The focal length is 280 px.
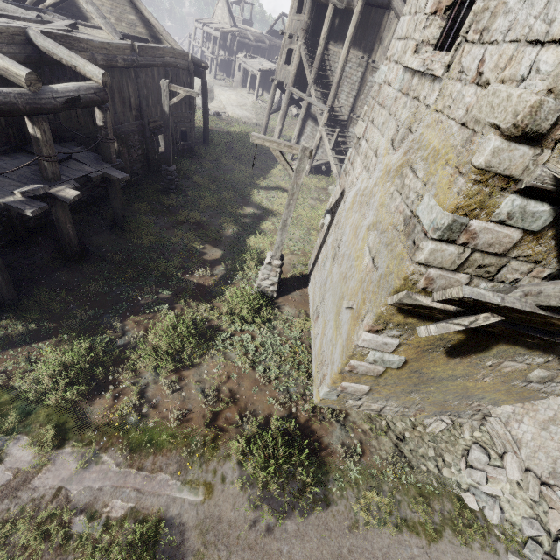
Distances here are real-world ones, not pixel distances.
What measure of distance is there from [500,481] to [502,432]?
3.35 ft

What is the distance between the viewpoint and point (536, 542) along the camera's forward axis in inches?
219

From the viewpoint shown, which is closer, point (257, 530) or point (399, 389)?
point (257, 530)

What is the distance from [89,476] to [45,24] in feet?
51.2

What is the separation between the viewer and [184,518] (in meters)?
5.03

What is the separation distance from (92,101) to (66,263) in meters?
5.18

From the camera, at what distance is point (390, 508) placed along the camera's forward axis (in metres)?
5.61

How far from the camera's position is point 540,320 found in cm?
317

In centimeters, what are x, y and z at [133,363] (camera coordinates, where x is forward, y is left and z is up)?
(741, 388, -221)

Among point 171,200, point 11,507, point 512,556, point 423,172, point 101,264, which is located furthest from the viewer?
point 171,200

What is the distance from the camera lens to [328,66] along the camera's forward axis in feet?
64.7

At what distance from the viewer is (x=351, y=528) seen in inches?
209

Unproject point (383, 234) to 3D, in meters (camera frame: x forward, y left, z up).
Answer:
(5.14, -1.90, 0.83)

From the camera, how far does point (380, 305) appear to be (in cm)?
473

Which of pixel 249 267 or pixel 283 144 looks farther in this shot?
pixel 249 267

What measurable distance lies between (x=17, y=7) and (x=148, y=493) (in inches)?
755

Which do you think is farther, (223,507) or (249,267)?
(249,267)

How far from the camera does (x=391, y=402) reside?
6820mm

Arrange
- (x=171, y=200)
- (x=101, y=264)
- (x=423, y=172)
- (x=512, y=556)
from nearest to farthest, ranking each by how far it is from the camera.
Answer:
(x=423, y=172) → (x=512, y=556) → (x=101, y=264) → (x=171, y=200)

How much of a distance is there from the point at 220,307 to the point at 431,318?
6.65 metres

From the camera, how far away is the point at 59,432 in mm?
5719

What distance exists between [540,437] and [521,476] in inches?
38.6

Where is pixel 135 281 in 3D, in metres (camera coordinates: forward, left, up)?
(9.62, 4.98, -0.05)
